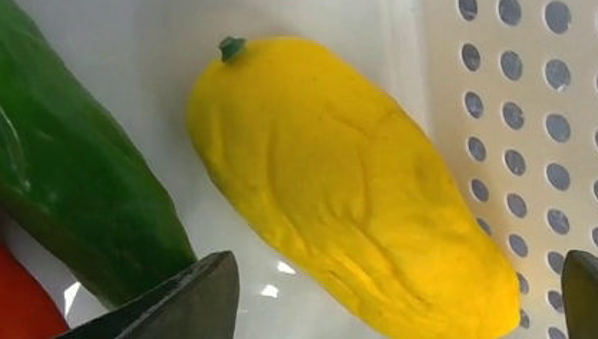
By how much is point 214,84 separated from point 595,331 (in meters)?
0.097

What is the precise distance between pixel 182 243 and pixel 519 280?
11.1 centimetres

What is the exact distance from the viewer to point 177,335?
11.1 centimetres

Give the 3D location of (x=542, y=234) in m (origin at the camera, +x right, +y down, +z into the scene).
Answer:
(0.073, 0.020, 0.177)

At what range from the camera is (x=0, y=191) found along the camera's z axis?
0.123 m

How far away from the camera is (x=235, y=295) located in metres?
0.147

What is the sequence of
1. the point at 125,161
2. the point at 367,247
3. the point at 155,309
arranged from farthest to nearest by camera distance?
the point at 367,247 → the point at 125,161 → the point at 155,309

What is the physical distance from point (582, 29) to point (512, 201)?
0.061m

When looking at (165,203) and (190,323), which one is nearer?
(190,323)

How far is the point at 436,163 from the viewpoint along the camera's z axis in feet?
0.510

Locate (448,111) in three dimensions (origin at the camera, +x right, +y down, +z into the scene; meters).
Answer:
(0.047, -0.018, 0.192)

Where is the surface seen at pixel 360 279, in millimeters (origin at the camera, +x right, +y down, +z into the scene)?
(17, 29, 161)

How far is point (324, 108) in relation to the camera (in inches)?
5.49

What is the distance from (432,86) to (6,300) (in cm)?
12.8

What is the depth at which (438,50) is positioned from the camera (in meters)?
0.186

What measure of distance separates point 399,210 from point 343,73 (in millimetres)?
35

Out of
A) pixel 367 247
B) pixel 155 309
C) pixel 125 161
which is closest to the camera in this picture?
pixel 155 309

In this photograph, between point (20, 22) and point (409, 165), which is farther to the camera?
point (409, 165)

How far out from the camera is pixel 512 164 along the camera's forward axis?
0.176 m

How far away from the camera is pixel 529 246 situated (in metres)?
0.183

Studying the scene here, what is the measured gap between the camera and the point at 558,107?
15.4 centimetres

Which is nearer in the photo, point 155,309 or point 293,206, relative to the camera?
point 155,309

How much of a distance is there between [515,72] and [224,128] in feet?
0.260
